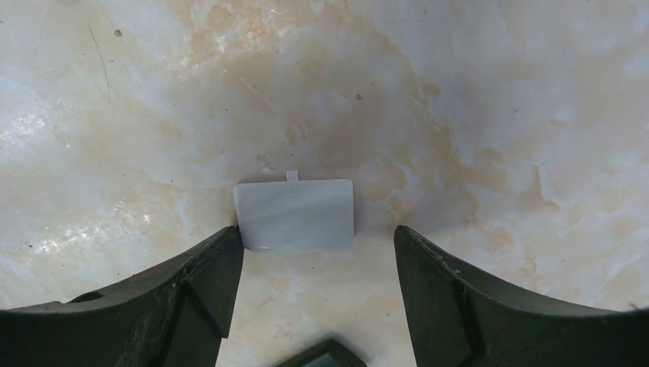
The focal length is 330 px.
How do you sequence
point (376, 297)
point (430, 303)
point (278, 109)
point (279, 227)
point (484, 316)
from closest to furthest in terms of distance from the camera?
point (484, 316), point (430, 303), point (278, 109), point (279, 227), point (376, 297)

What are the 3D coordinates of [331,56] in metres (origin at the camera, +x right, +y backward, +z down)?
(0.002, -0.114, -0.045)

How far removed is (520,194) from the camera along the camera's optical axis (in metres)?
0.141

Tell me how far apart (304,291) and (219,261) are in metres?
0.067

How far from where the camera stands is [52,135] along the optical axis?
5.04 inches

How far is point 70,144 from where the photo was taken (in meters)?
0.130

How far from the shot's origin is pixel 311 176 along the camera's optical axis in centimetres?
13.6

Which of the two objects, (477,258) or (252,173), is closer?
(252,173)

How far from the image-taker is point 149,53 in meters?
0.113

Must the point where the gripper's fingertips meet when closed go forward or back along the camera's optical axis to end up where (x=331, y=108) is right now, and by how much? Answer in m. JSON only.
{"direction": "back", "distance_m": 0.026}

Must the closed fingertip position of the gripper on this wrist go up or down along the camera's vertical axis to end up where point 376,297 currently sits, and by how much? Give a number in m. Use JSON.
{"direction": "down", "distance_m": 0.038}

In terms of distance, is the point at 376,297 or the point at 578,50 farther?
the point at 376,297

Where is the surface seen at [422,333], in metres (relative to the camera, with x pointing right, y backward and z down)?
(0.031, -0.105, 0.047)

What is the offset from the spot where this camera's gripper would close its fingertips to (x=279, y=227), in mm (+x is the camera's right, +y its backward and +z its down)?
(-16, 5, -2)

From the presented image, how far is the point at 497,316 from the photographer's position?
6.1cm

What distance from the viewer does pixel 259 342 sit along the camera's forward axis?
7.43 inches

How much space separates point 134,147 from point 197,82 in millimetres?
39

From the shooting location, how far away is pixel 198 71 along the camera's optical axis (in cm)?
11.6

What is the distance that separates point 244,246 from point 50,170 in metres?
0.086

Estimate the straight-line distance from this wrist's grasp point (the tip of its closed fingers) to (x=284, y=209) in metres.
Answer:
0.019

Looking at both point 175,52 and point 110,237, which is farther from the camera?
point 110,237

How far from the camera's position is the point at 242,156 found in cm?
13.2

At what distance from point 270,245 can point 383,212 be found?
0.052 metres

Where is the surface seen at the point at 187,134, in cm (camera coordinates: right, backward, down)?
(-5.3, -12.8, -2.0)

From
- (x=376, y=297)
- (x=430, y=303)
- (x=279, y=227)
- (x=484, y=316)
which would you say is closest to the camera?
(x=484, y=316)

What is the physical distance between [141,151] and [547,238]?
18.2 cm

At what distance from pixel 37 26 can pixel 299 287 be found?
0.146 meters
